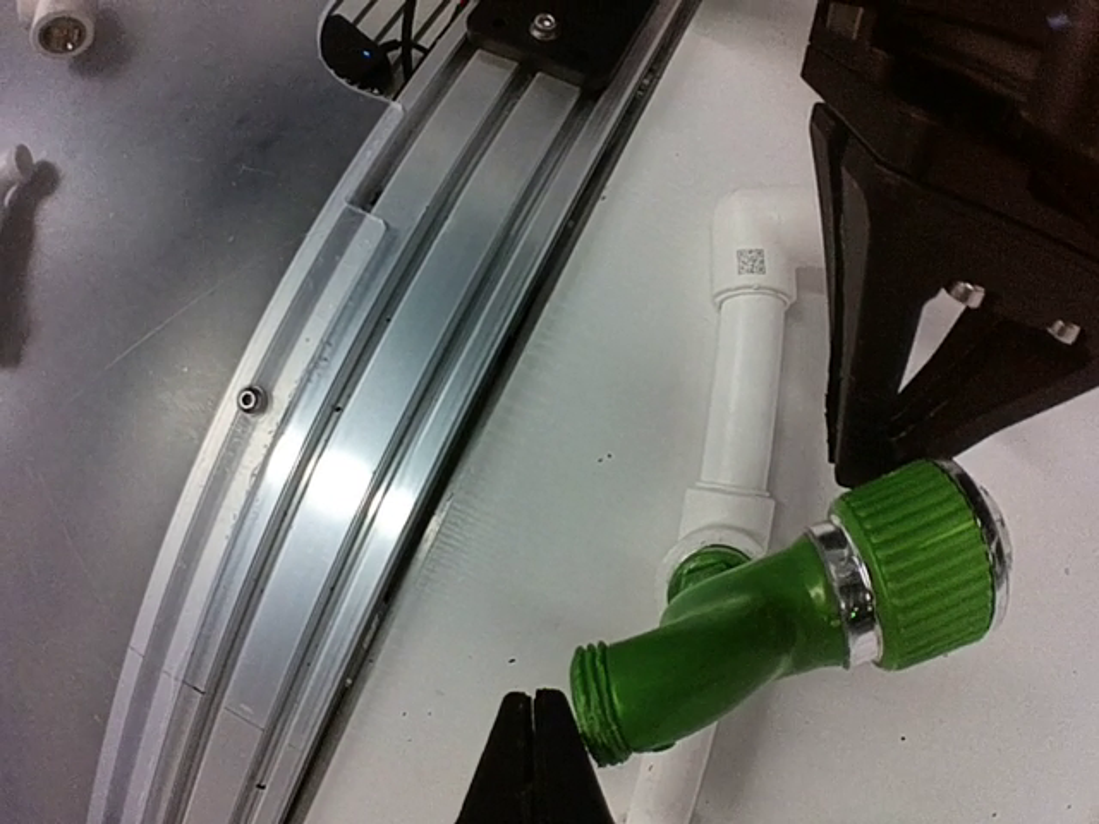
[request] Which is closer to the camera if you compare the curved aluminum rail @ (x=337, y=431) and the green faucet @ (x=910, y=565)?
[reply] green faucet
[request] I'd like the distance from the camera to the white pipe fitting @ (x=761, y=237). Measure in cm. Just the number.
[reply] 20.2
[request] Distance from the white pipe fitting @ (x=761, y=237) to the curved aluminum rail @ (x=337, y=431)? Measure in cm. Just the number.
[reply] 17.3
